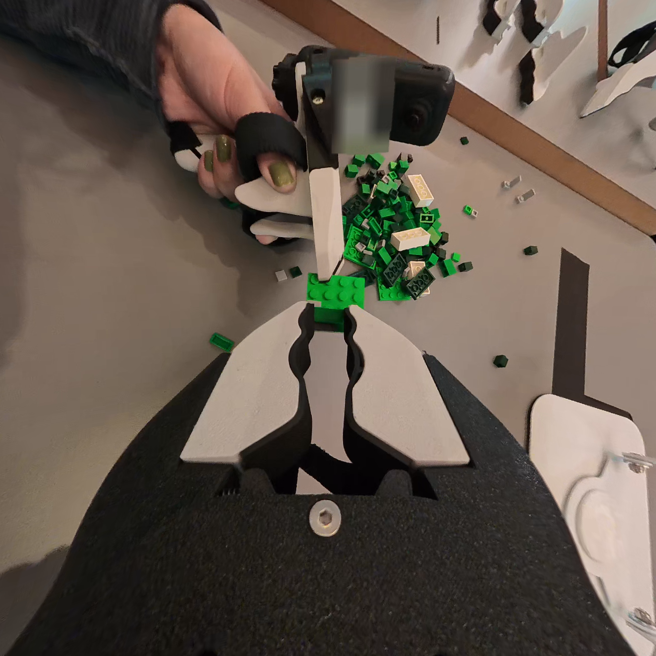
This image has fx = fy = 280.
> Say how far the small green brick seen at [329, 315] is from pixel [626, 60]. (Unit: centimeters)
59.6 cm
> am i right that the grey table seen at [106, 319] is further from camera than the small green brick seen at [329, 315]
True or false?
true
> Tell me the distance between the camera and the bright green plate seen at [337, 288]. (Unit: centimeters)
15.0 cm
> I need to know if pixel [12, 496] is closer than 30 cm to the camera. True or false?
true
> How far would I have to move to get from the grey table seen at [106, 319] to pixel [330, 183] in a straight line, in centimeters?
17.5 cm
